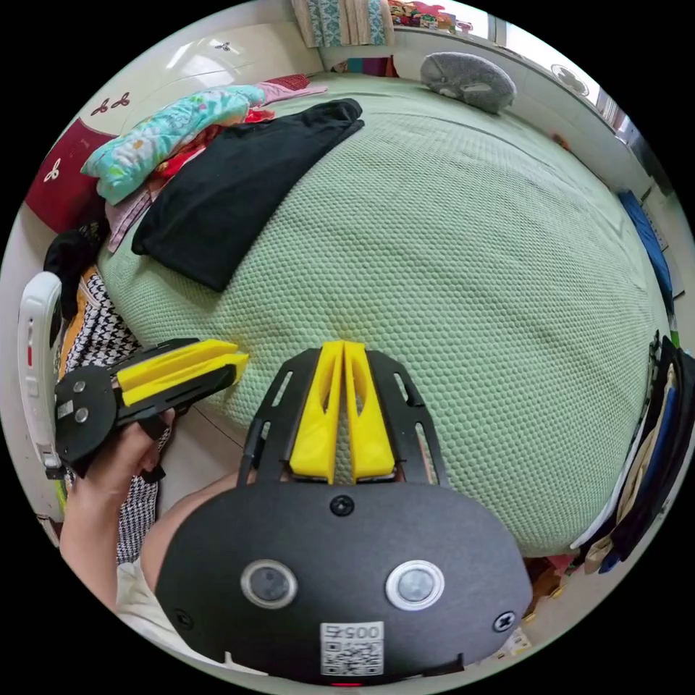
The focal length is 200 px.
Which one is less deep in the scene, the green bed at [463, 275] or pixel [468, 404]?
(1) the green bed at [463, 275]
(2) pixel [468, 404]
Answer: 2
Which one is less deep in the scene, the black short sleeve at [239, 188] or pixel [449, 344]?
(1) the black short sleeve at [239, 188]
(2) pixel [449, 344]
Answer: 2
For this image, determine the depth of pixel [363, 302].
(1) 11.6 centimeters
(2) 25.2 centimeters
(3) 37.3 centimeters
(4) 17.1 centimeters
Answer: 4
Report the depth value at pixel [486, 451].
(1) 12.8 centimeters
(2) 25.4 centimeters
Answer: 1
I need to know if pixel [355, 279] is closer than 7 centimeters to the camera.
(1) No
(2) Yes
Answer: 1
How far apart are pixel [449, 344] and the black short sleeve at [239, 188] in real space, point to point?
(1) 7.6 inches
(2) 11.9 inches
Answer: 2
